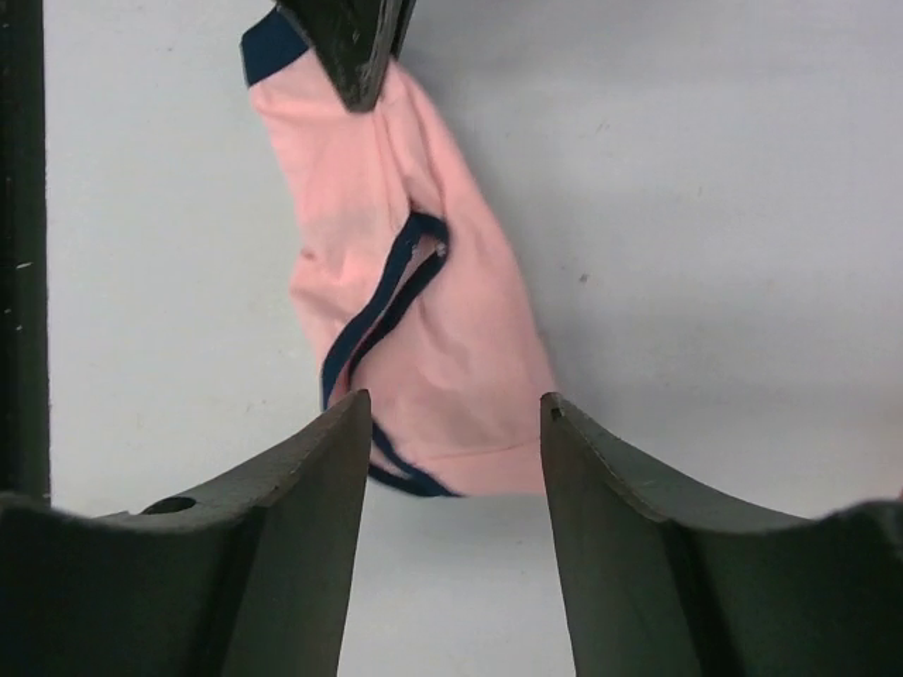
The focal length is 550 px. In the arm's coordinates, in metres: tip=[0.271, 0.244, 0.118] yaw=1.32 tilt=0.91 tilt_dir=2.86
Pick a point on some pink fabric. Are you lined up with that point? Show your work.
Pink fabric: at (456, 381)
Where the gripper would land if lowered straight down: (449, 385)
Gap right in the picture: about 0.004 m
Gap up in the picture: about 0.002 m
Picture right, in the arm's axes = (cos(yaw), sin(yaw)) = (cos(1.32), sin(1.32)) = (0.248, 0.969)
Picture up, in the arm's axes = (-sin(yaw), cos(yaw)) = (-0.969, 0.248)
Move = gap right * picture right + gap up * picture up = 0.004 * (0.248, 0.969) + 0.002 * (-0.969, 0.248) = (-0.001, 0.004) m
Goal = tip + move = (0.271, 0.244) + (-0.001, 0.004) = (0.270, 0.248) m
Distance to move = sqrt((-0.001)^2 + 0.004^2) = 0.004 m
Lined up (within 0.02 m)? 0.004 < 0.02, so yes
